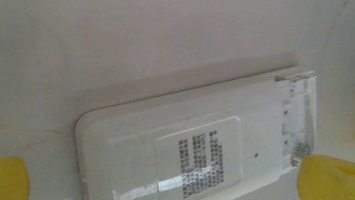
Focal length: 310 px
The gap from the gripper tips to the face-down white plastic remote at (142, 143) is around 24 millimetres.
